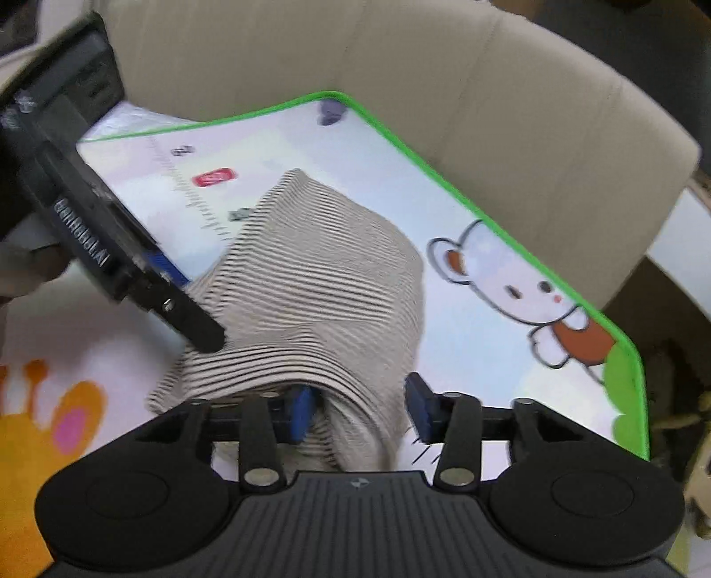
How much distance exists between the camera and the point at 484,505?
5.2cm

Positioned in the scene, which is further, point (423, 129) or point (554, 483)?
point (423, 129)

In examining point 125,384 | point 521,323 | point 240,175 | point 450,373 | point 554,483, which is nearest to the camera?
point 554,483

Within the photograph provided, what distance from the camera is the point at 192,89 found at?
540 mm

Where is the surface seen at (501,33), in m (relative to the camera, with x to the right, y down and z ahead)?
(0.172, -0.344, 0.292)

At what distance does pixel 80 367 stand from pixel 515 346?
1.445 feet

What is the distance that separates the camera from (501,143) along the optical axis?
375 millimetres

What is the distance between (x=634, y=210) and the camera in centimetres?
32.2

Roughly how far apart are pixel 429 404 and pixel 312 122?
0.50 metres

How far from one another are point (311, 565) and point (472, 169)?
1.524ft

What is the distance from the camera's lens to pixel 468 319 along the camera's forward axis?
0.37 meters

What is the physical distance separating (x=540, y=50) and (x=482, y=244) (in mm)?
279

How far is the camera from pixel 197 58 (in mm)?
495

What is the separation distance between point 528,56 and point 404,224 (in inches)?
11.31

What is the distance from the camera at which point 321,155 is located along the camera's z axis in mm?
468

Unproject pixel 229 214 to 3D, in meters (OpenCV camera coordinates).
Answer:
(-0.175, -0.121, 0.400)

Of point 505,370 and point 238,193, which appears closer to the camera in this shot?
point 505,370

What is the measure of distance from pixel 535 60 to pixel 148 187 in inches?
22.01

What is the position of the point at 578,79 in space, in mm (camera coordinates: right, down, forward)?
(259, -278, 277)

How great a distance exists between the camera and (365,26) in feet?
1.18

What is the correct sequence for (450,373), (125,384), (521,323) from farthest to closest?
(521,323)
(450,373)
(125,384)

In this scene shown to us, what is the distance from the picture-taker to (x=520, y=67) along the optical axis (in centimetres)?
30.7
